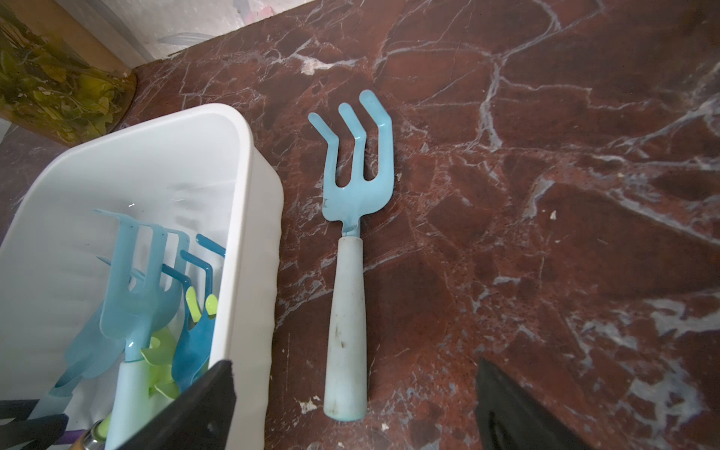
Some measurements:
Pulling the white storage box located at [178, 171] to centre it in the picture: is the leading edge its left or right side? right
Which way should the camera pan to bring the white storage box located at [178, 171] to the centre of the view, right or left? left
